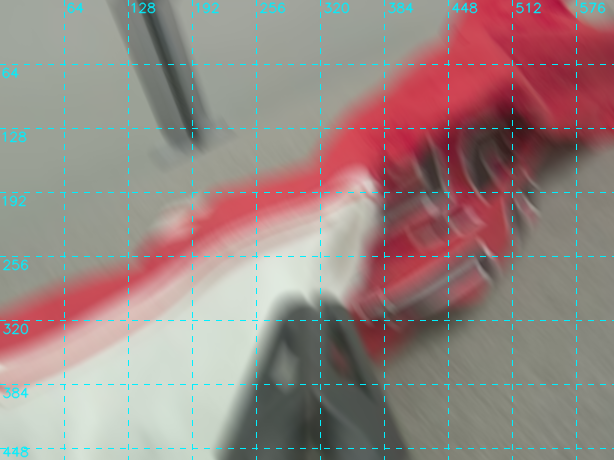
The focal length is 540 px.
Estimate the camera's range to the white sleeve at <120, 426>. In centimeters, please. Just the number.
14.2
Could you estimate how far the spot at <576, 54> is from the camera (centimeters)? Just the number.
24.6
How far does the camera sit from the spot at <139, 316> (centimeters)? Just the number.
17.0
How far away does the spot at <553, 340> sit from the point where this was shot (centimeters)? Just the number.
18.1
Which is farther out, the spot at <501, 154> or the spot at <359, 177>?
spot at <501, 154>
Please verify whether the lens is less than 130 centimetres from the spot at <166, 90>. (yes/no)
Yes
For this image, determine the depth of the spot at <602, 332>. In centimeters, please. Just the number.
17.9
